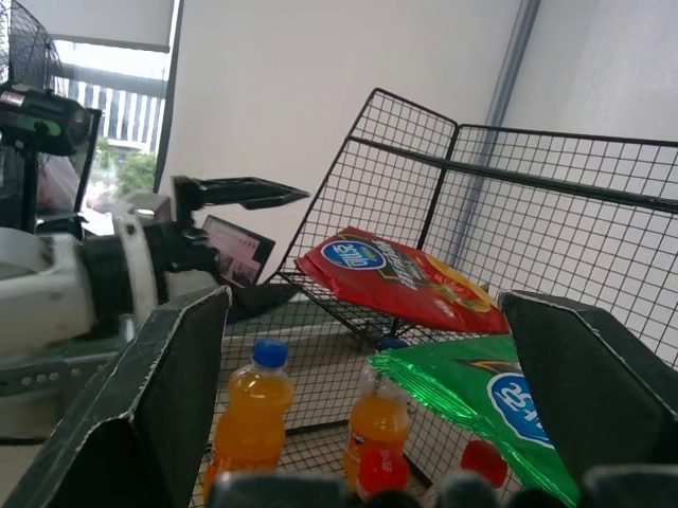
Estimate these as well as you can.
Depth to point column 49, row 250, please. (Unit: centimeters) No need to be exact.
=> approx. 22 cm
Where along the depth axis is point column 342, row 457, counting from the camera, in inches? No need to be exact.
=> approx. 17 in
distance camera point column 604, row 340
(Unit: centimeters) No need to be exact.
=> approx. 7 cm
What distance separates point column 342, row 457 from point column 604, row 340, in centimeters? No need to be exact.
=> approx. 40 cm
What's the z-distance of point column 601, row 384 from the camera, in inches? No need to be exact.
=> approx. 3 in
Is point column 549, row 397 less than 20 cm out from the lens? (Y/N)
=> Y
